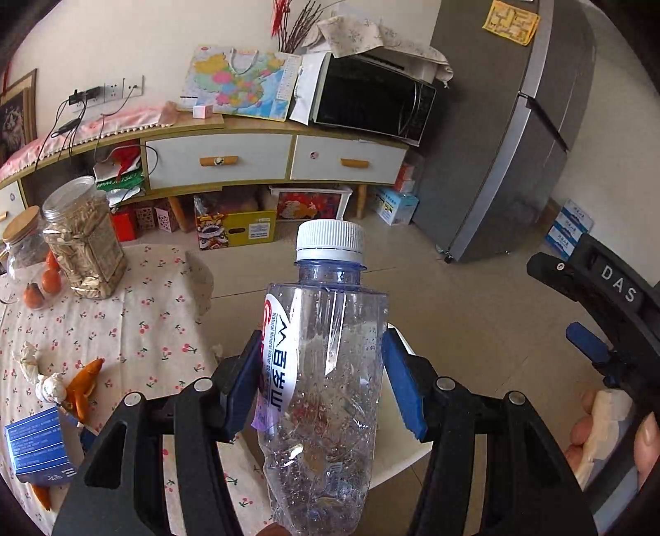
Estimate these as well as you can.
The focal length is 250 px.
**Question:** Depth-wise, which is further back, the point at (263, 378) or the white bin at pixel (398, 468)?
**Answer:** The white bin at pixel (398, 468).

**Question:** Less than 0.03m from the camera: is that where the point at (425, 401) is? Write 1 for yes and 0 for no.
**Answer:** 0

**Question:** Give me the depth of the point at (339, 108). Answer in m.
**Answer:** 0.675m.

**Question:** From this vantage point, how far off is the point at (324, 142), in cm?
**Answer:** 78.8cm.

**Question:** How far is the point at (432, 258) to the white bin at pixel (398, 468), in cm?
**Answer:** 95.6cm.

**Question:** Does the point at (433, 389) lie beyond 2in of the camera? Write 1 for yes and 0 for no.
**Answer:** 1

